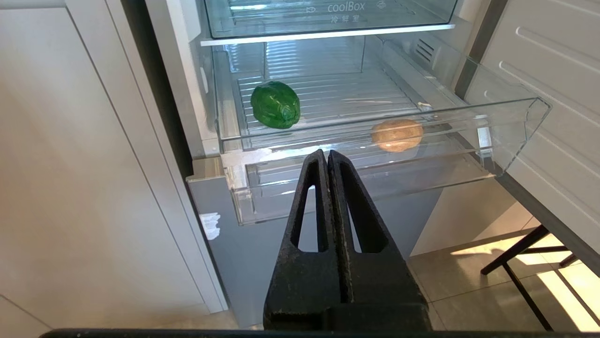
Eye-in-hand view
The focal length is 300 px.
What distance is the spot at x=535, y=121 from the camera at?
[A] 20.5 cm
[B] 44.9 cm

B

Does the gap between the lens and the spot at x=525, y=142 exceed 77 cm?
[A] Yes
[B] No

B

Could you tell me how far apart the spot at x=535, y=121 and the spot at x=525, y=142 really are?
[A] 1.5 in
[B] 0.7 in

A

